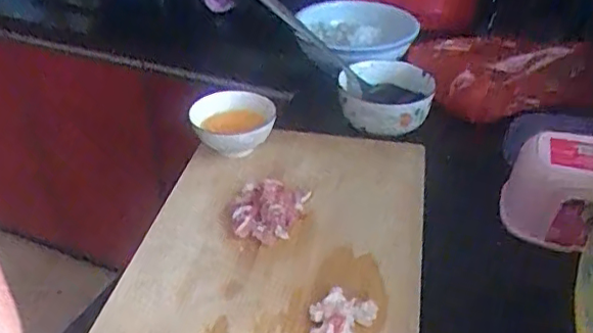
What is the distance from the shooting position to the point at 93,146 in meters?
1.683

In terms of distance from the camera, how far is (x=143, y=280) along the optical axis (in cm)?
67.1

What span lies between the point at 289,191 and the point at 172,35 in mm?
805

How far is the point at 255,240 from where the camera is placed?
709mm

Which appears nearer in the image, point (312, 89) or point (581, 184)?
point (581, 184)

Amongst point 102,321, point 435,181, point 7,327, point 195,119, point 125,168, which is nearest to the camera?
point 7,327

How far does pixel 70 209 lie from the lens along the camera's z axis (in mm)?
1781

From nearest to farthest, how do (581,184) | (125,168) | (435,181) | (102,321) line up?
(102,321), (581,184), (435,181), (125,168)

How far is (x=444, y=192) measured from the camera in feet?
3.515

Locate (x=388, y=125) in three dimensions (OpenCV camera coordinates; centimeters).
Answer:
(13.4, -6.1, 88.8)

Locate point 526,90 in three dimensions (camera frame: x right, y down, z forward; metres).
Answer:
(0.312, -0.103, 0.825)

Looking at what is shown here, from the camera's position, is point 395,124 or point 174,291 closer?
point 174,291

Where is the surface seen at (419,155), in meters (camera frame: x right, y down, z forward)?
(0.176, -0.015, 0.870)

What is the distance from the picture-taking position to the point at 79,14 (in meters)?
1.582

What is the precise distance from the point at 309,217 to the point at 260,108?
19.2cm

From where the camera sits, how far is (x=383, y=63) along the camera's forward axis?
94.2 centimetres

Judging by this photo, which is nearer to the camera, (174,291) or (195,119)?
(174,291)

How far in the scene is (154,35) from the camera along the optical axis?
147.8 cm

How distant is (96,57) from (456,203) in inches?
40.50

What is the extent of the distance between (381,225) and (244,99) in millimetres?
287

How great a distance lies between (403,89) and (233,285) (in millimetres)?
443

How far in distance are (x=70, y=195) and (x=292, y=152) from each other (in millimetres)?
1102

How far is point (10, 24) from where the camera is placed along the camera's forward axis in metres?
1.658
